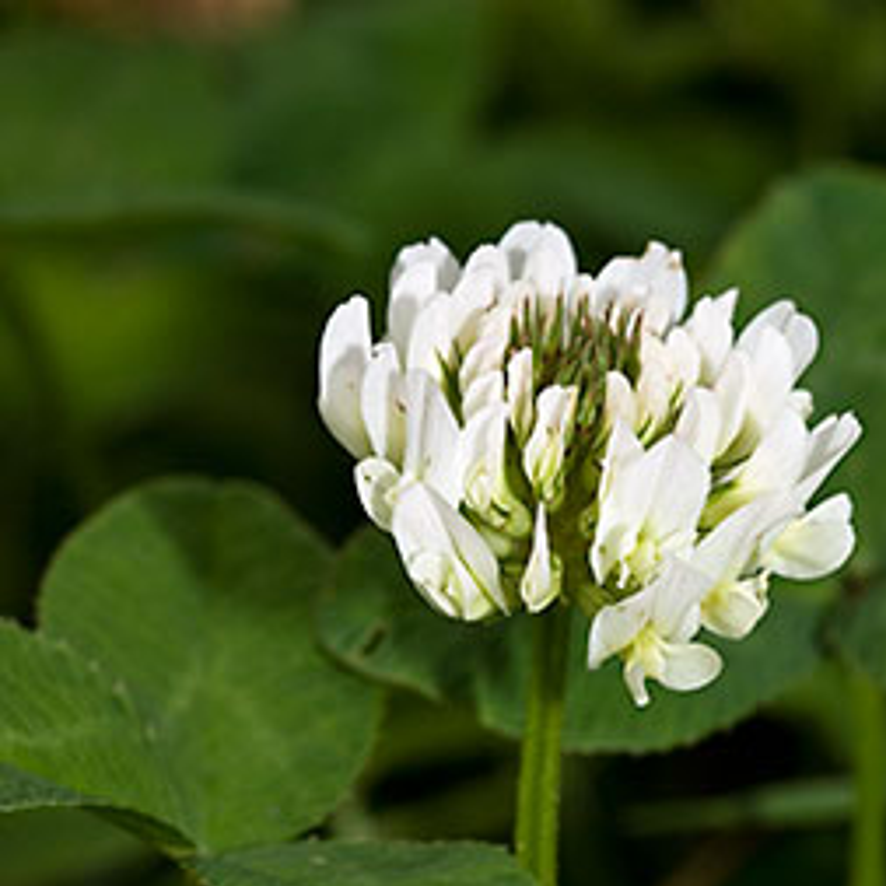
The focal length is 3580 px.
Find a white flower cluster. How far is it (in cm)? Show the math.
Location: (586, 446)
Opposite edges: (327, 334), (845, 551)
Apparent span = √((845 − 327)² + (551 − 334)²) = 562 px
True span ≈ 2.0 cm
Distance from the camera = focal length × true span / apparent span = 3580 × 2.0 / 562 = 12.7 cm
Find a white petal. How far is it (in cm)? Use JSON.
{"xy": [344, 372], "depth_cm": 12.8}
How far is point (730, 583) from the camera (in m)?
0.126
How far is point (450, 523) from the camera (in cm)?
12.4
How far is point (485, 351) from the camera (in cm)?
12.5
